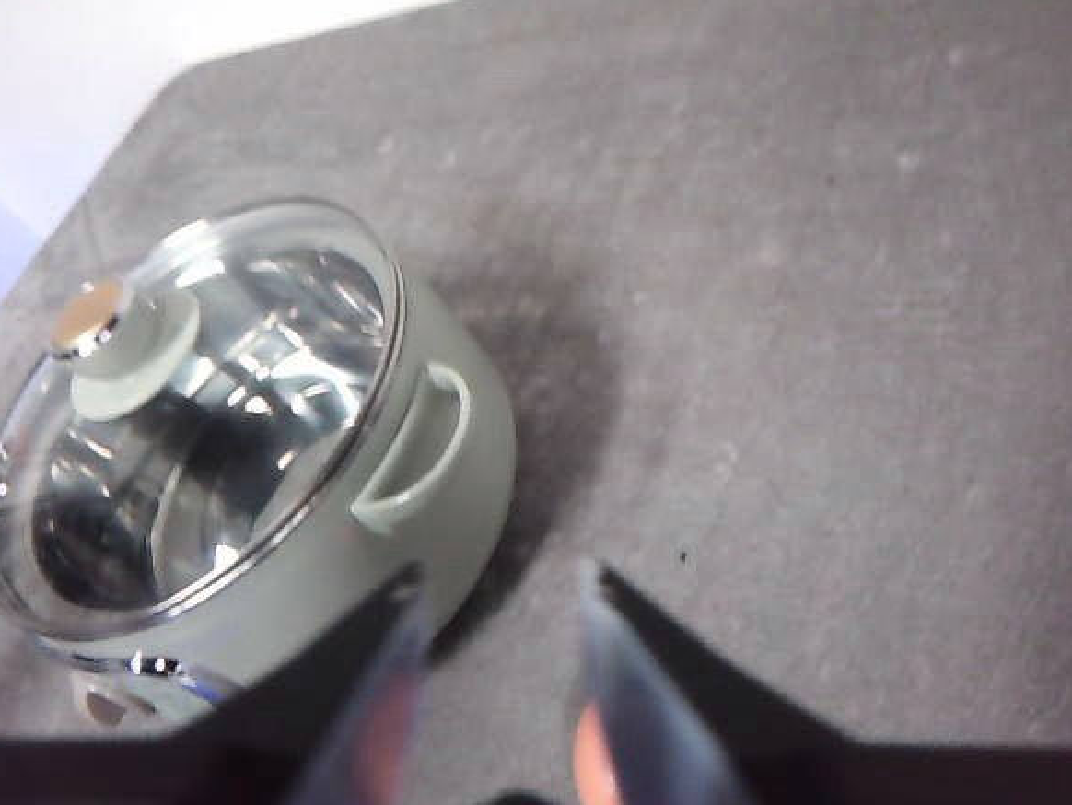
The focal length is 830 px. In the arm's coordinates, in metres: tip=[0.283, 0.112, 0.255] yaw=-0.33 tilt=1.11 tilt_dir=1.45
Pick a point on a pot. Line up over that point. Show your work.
Pot: at (256, 424)
Going straight down, the gripper lands: below the picture
Offset right in the picture: about -0.241 m
Offset up in the picture: about 0.257 m
Picture right, in the arm's axes = (cos(yaw), sin(yaw)) = (cos(-0.33), sin(-0.33)) = (0.946, -0.324)
Picture up, in the arm's axes = (-sin(yaw), cos(yaw)) = (0.324, 0.946)
Move = offset right * picture right + offset up * picture up = -0.241 * (0.946, -0.324) + 0.257 * (0.324, 0.946) = (-0.145, 0.321) m
Target = tip + move = (0.283, 0.112) + (-0.145, 0.321) = (0.138, 0.433) m
Distance to move = sqrt((-0.145)^2 + 0.321^2) = 0.352 m
Lined up to begin with (within 0.02 m)? 0.352 >= 0.02, so no
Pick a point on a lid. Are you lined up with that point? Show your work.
Lid: at (203, 391)
Going straight down, the gripper lands: below the picture
Offset right in the picture: about -0.250 m
Offset up in the picture: about 0.256 m
Picture right, in the arm's axes = (cos(yaw), sin(yaw)) = (cos(-0.33), sin(-0.33)) = (0.946, -0.324)
Picture up, in the arm's axes = (-sin(yaw), cos(yaw)) = (0.324, 0.946)
Move = offset right * picture right + offset up * picture up = -0.250 * (0.946, -0.324) + 0.256 * (0.324, 0.946) = (-0.154, 0.323) m
Target = tip + move = (0.283, 0.112) + (-0.154, 0.323) = (0.129, 0.435) m
Distance to move = sqrt((-0.154)^2 + 0.323^2) = 0.358 m
Lined up (within 0.02 m)? 0.358 >= 0.02, so no
